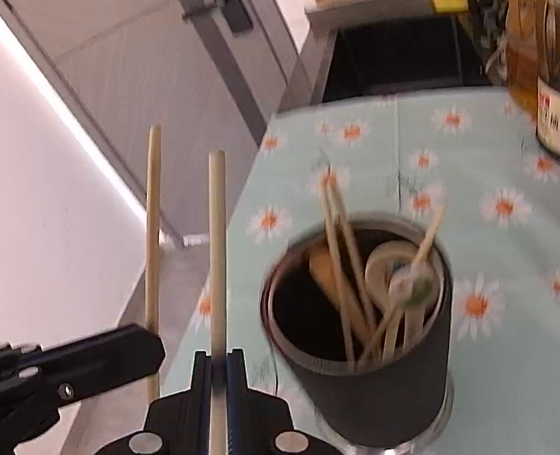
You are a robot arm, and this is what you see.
Weighing the spot at pixel (490,402) against the spot at pixel (235,24) for camera distance, the nearer is the spot at pixel (490,402).
The segment joining the spot at pixel (366,245) and the spot at pixel (199,34) has a length of 109.5 centimetres.
From the lens, the spot at pixel (199,34) is about 112.3 centimetres away.
